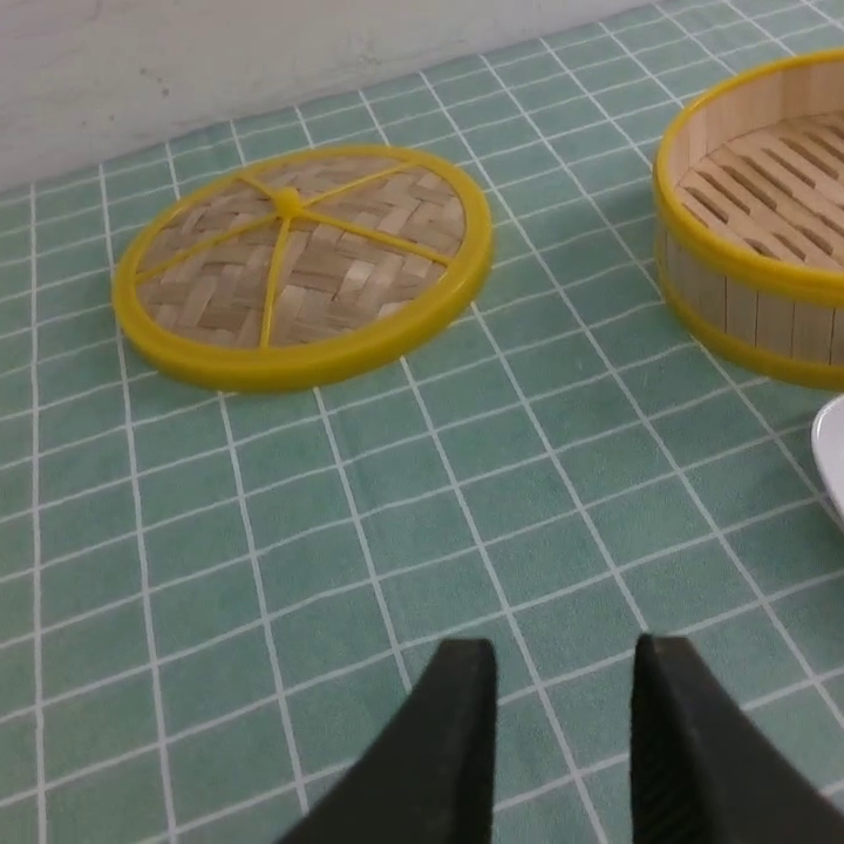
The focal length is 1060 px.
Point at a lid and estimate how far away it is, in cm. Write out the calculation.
Location: (307, 267)
Endpoints: (119, 316), (490, 223)
Span in the image = √((490 - 119)² + (316 - 223)²) = 382 px
Real span ≈ 21.6 cm
Depth = focal length × real span / span in the image = 1060 × 21.6 / 382 = 59.9 cm
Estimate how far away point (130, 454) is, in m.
0.552
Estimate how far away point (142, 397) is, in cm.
58.4
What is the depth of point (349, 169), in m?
0.661
